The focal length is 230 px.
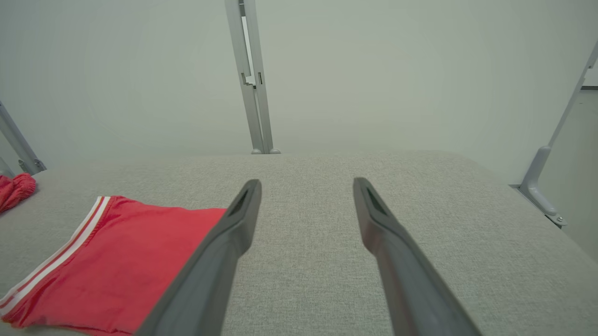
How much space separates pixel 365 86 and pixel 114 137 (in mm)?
931

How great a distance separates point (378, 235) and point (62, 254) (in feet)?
1.206

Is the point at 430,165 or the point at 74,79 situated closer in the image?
the point at 430,165

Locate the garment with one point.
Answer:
[117, 261]

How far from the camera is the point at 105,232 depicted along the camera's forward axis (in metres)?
0.287

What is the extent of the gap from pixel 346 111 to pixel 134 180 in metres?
0.598

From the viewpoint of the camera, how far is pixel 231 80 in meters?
0.724

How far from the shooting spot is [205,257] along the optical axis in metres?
0.069

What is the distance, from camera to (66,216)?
0.362m

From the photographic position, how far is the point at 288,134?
805mm

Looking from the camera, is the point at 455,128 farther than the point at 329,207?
Yes

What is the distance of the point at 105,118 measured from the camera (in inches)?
32.54

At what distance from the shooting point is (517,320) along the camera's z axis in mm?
203

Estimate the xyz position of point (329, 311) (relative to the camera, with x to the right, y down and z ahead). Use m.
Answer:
(0.029, 0.141, 0.223)

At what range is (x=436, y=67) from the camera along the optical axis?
2.162 feet

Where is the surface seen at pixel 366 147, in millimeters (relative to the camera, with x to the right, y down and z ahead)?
(235, -68, 806)

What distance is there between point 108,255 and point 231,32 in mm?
631

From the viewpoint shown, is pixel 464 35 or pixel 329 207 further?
pixel 464 35
